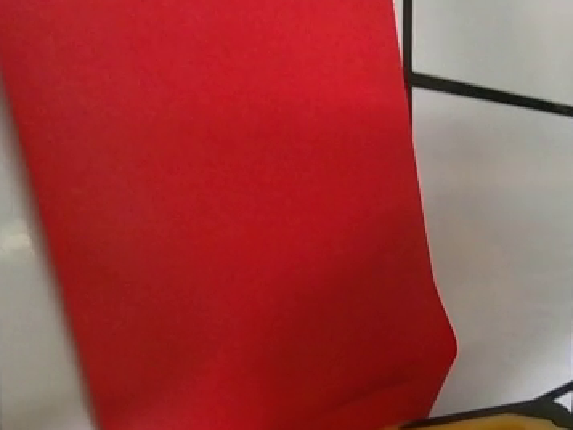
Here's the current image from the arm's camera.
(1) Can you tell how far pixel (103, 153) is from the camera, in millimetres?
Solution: 109 mm
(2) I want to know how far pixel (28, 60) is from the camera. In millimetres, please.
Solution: 102 mm
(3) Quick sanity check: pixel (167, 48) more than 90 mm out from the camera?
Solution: yes
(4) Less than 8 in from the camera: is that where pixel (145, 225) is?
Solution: yes
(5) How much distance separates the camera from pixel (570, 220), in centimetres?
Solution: 22.0 cm
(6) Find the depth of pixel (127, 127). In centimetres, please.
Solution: 11.2 cm
